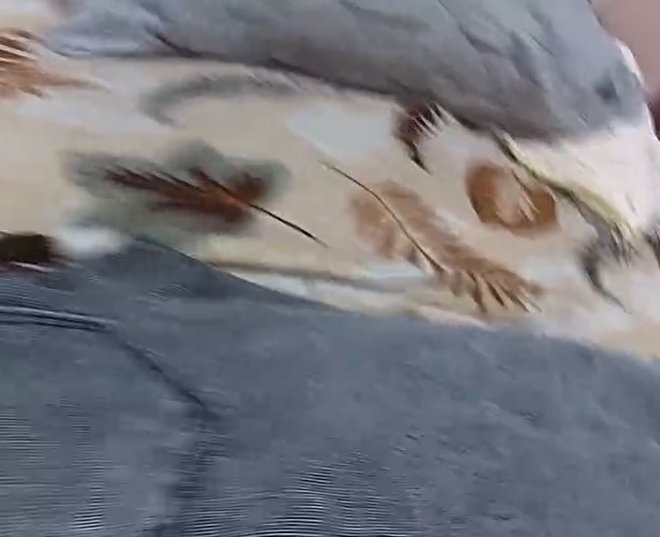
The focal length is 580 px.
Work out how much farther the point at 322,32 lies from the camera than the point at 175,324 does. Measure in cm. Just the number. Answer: 29.1
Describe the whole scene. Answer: The photo is a blurry close-up of soft fabrics. A cream cloth printed with brown and grey leaves runs across the view, with plain grey-blue fabric above and below it. The lower grey-blue fabric has a visible seam or fold on the left.
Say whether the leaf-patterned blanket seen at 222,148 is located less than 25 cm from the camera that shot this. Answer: no
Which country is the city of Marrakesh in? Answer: Marrakesh is in Morocco.
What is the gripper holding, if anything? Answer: Nothing that can be seen
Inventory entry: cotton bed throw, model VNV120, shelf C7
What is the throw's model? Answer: The throw's model is VNV120.
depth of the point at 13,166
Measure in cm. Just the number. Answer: 30.6
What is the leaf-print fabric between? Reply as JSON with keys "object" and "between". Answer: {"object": "leaf-print fabric", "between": ["grey fabric above", "grey-blue fabric below"]}
